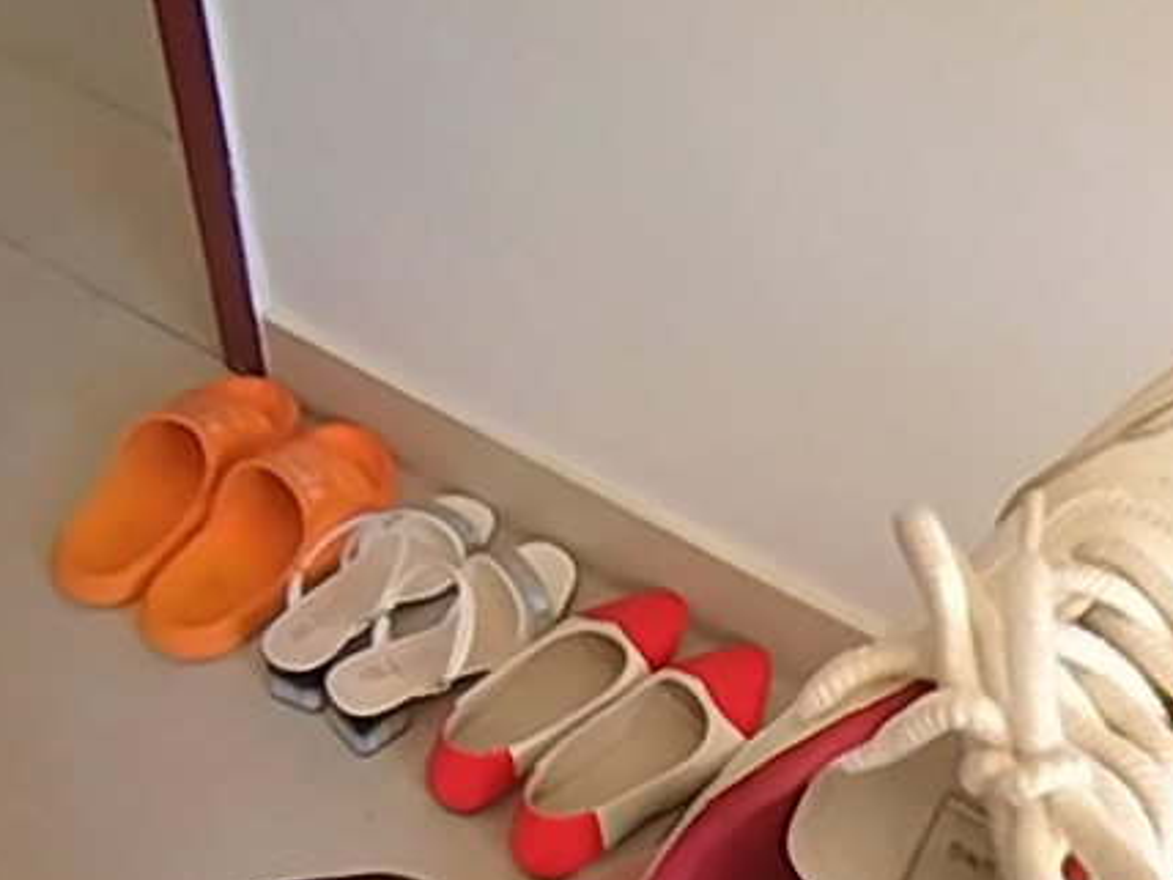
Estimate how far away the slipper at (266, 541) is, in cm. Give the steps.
Opposite edges: (148, 643), (370, 431)
Physical span across the line of sight ~ 24.4 cm
Span in pixels = sqrt((370 - 148)**2 + (643 - 431)**2) = 307 px
Focal length ~ 1560 px
Distance = focal length * physical span / span in pixels = 1560 * 24.4 / 307 = 124.0 cm
